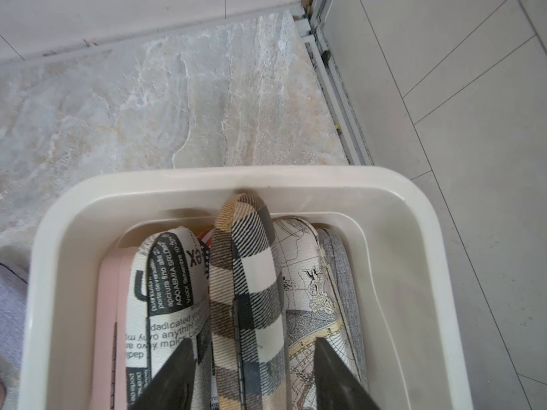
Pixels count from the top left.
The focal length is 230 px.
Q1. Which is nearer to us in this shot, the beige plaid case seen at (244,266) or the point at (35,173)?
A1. the beige plaid case seen at (244,266)

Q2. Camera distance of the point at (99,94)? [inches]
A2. 12.3 in

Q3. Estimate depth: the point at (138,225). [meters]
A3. 0.149 m

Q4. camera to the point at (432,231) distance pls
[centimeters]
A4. 15.1 cm

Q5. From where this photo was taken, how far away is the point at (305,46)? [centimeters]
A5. 39.1 cm

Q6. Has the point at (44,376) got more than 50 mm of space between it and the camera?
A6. yes

